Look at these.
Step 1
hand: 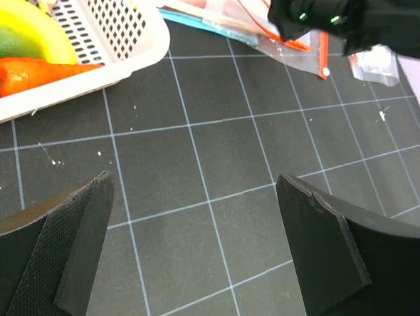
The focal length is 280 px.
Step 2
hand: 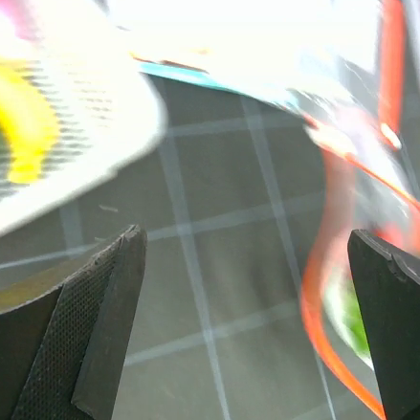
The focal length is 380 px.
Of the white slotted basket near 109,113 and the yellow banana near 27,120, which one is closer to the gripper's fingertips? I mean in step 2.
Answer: The white slotted basket.
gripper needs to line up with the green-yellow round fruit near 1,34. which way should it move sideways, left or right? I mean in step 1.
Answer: Left.
